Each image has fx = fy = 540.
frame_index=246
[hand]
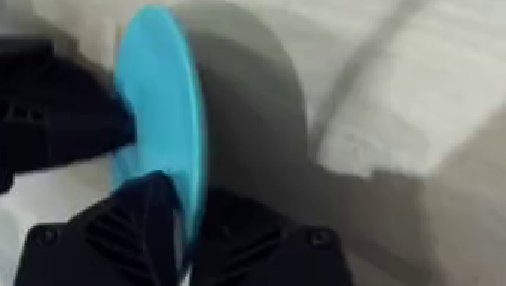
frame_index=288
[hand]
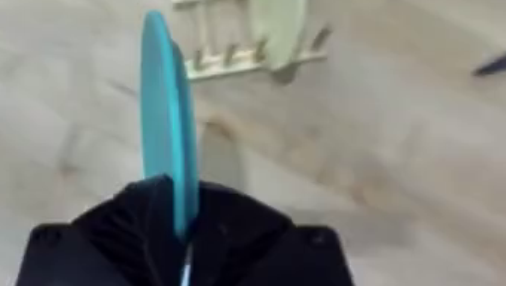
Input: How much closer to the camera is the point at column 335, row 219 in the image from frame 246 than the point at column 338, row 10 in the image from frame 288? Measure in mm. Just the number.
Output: 288
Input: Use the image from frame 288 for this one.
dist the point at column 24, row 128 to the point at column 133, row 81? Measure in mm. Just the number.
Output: 104
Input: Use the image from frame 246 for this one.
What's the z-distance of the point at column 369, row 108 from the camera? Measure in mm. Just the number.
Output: 199
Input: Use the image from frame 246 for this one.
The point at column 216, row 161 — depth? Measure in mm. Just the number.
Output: 237
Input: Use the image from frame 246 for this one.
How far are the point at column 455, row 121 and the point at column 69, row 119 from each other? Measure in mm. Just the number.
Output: 145
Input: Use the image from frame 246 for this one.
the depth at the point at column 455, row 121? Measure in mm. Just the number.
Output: 186
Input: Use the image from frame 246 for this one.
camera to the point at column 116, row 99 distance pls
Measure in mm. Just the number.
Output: 246
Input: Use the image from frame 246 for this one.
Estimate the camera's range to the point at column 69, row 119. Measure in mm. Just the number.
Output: 219
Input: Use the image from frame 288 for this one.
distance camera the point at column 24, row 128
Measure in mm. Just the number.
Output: 453
